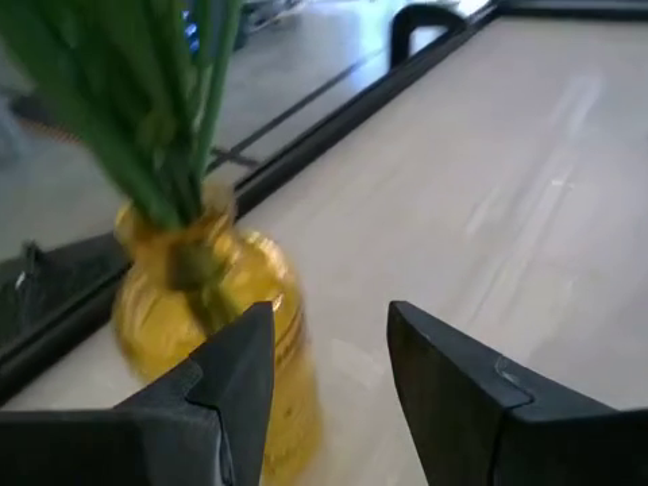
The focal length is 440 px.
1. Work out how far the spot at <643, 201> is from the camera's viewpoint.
301 millimetres
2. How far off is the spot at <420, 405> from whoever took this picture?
87 millimetres
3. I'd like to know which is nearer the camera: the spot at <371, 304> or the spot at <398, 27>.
The spot at <371, 304>
